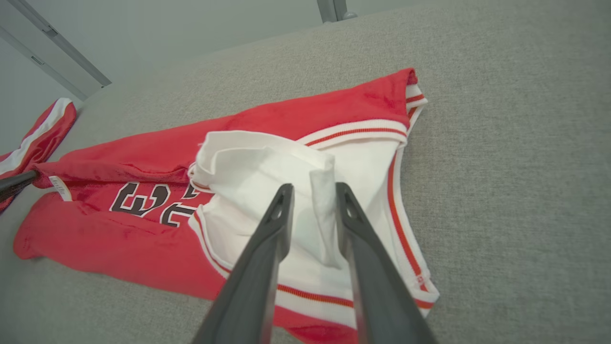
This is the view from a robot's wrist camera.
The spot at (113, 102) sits 42.0 centimetres from the camera.
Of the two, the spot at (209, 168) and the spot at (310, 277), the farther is the spot at (209, 168).
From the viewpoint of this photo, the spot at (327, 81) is 23.3 centimetres away.
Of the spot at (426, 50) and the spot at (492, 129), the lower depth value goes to the spot at (492, 129).
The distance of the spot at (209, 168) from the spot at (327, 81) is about 14.7 centimetres.
